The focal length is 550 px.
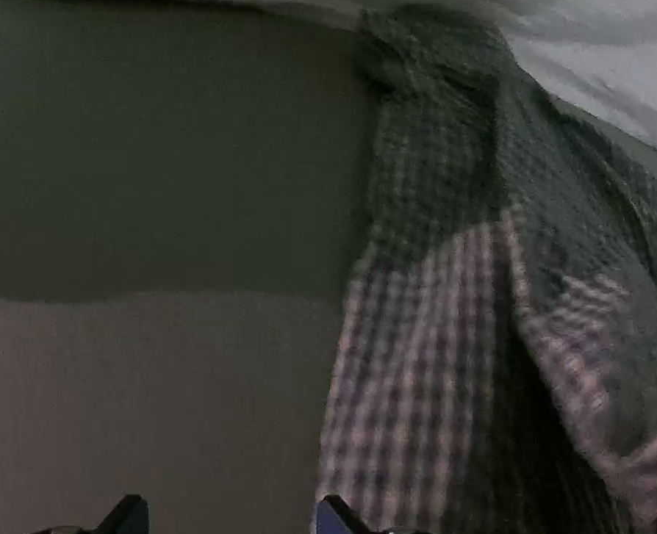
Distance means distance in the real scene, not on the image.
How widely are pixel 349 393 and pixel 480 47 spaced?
0.40m

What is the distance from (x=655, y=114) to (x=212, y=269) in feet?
1.86

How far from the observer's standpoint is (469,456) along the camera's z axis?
22.5 cm

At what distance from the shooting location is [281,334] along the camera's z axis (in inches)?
10.49

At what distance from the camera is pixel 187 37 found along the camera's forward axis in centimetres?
44.4

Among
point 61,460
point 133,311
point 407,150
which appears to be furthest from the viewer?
point 407,150

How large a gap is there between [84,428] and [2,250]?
115mm

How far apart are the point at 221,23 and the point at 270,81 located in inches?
4.28

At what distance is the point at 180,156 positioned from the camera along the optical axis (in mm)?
335

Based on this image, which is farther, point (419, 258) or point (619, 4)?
point (619, 4)

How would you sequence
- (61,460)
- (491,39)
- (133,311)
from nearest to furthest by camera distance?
(61,460) < (133,311) < (491,39)

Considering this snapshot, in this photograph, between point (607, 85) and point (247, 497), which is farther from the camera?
point (607, 85)

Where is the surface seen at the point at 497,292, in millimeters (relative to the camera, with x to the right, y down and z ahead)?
(88, 11, 276)

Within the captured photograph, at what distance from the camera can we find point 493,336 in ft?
0.85

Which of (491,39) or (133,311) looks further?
(491,39)

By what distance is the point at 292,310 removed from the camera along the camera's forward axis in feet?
0.91

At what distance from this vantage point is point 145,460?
20.5 cm

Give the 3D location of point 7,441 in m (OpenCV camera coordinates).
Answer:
(-0.131, 0.068, 0.190)

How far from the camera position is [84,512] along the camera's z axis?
18.3 cm

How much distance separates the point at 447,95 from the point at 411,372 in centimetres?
24.6

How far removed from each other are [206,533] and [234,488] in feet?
0.07

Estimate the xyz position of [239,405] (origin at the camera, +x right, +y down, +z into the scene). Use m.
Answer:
(-0.039, 0.061, 0.235)

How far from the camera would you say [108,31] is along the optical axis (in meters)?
0.43
